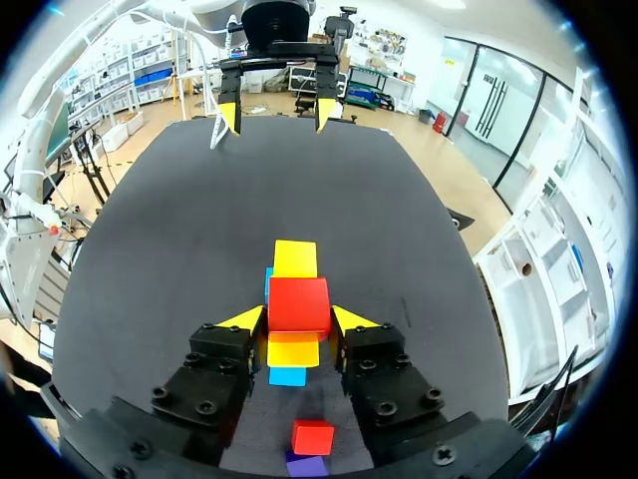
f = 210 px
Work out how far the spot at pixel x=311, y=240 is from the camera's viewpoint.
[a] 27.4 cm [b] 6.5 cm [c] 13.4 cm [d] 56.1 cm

a

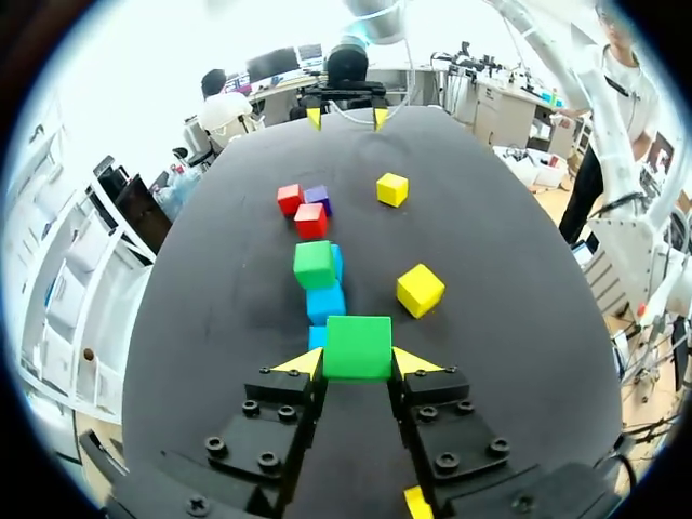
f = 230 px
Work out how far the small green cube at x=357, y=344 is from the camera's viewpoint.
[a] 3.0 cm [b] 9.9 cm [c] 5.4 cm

b

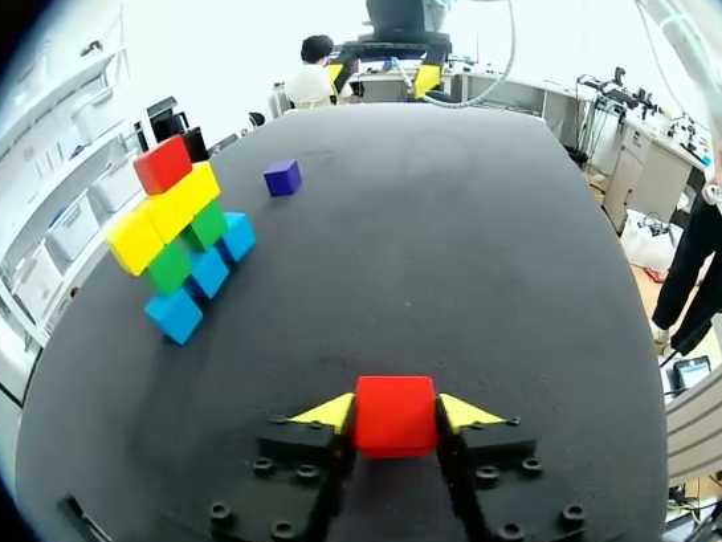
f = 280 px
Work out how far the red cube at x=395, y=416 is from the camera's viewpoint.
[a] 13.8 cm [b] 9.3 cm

b

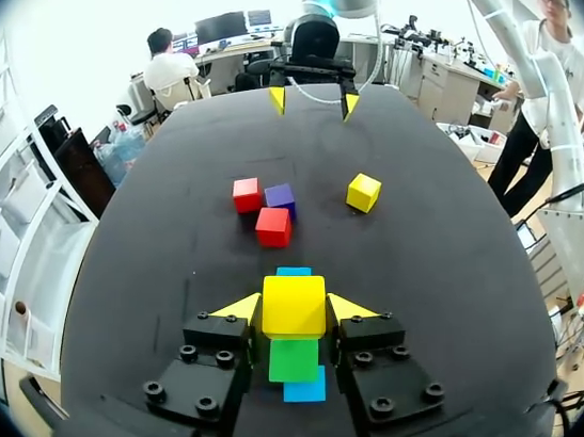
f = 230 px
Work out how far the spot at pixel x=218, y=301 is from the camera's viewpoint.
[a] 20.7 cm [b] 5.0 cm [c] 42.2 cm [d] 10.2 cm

a

